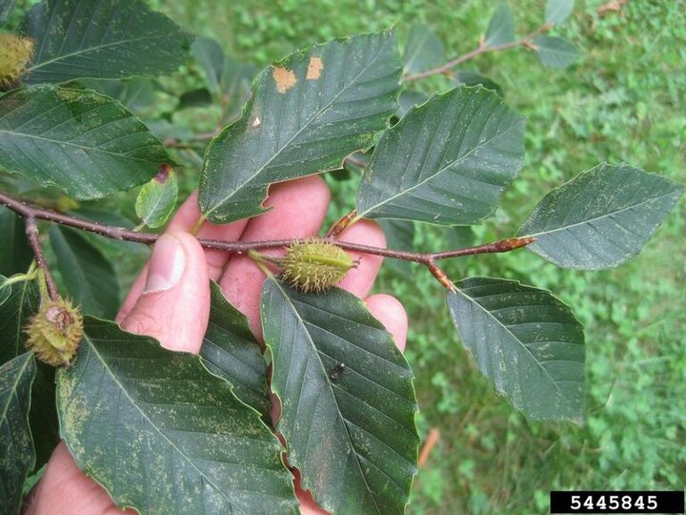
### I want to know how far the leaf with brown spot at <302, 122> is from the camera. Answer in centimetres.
30.8 centimetres

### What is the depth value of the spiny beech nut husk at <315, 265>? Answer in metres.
0.293 metres

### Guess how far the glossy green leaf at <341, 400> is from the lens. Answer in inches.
11.5 inches

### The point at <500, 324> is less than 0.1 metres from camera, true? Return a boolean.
false

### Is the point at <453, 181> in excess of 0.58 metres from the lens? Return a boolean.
false

